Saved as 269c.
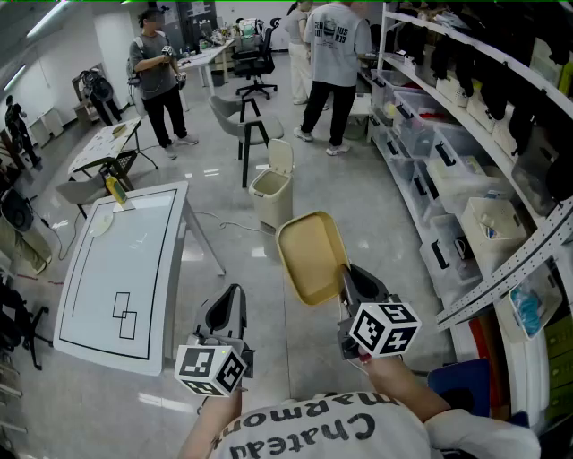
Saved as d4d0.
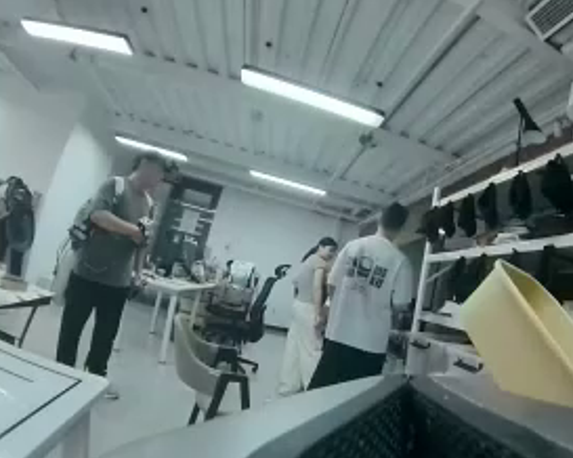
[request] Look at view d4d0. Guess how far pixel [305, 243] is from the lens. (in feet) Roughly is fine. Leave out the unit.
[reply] 20
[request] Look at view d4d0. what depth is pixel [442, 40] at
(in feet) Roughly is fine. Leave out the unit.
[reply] 5
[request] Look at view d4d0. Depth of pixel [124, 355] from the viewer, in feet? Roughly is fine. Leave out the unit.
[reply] 10
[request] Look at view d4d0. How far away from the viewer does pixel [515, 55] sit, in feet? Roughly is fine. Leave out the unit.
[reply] 6
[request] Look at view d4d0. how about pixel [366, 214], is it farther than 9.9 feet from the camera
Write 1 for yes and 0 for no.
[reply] 1
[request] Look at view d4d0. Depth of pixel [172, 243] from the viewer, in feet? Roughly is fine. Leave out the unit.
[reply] 20
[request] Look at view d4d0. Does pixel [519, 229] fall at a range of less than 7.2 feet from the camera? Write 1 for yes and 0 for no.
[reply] 1
